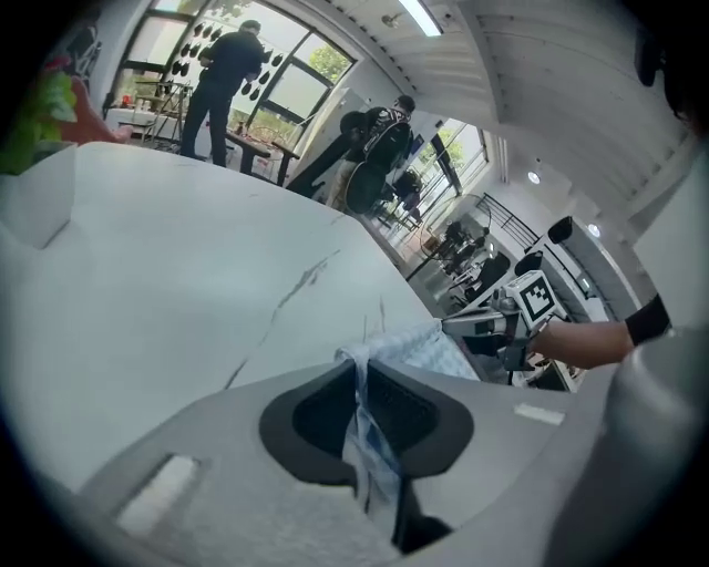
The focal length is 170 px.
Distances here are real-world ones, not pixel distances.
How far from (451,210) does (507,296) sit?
23.714 feet

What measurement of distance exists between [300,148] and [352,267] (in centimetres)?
312.4

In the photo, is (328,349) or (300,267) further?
(300,267)

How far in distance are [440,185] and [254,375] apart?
655.4cm

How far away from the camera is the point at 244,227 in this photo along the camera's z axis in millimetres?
170

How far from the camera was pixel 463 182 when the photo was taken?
17.488 feet

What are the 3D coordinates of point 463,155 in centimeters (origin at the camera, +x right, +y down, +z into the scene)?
(352.3, -406.4, 425.7)

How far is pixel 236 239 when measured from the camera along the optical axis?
151mm

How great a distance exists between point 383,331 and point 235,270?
17.8cm

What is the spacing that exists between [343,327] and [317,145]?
9.689 ft

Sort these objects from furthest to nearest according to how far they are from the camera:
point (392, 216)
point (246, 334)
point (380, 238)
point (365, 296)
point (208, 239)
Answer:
1. point (392, 216)
2. point (380, 238)
3. point (365, 296)
4. point (208, 239)
5. point (246, 334)

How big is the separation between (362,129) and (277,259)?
0.981 meters

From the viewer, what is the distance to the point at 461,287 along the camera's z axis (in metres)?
3.035

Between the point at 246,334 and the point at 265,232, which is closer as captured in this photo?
the point at 246,334

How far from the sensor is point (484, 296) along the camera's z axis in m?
1.205

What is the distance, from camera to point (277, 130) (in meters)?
2.170

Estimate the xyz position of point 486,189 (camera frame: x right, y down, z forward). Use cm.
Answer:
(574.1, -390.6, 581.8)

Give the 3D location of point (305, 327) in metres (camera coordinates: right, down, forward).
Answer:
(-0.045, 0.043, 0.137)

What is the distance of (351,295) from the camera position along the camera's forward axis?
22.1cm

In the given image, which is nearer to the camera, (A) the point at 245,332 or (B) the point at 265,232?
(A) the point at 245,332

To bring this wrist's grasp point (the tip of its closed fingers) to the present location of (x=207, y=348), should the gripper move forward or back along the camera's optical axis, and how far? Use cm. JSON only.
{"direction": "back", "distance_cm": 3.1}

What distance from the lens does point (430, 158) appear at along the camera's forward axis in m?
3.935

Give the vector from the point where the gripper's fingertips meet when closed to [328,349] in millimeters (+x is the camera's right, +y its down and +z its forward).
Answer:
(-33, 8, 26)

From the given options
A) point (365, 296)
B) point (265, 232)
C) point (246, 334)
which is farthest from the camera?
point (365, 296)

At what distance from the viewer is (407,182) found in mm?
3744

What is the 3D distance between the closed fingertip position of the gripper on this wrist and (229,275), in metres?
0.129

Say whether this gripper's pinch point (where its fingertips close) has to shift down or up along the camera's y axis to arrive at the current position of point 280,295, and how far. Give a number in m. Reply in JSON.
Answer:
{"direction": "up", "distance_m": 0.038}
